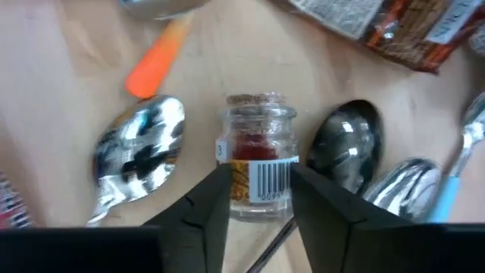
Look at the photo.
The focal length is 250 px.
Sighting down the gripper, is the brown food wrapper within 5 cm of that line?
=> no
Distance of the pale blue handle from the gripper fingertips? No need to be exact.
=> about 12 cm
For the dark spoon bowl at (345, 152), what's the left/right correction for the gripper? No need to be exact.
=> 5 cm to the right
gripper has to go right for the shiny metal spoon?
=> no
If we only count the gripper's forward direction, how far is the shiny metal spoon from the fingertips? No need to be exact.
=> about 2 cm
